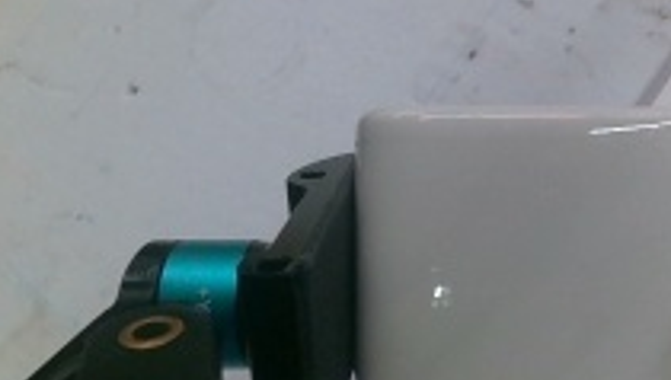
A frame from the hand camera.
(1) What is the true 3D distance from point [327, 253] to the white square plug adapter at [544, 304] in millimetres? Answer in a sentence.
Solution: The distance from point [327, 253] to the white square plug adapter at [544, 304] is 28 mm.
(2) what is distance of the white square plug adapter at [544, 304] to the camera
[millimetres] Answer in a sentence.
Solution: The white square plug adapter at [544, 304] lies at roughly 84 mm from the camera.
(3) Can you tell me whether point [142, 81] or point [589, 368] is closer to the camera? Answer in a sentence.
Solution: In the depth comparison of point [142, 81] and point [589, 368], the closer one is point [589, 368].
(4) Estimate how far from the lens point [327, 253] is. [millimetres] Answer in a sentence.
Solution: In this image, the depth of point [327, 253] is roughly 83 mm.
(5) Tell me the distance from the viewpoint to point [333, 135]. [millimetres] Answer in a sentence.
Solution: In this image, the depth of point [333, 135] is roughly 287 mm.
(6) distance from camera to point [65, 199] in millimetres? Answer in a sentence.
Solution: Point [65, 199] has a depth from the camera of 315 mm.
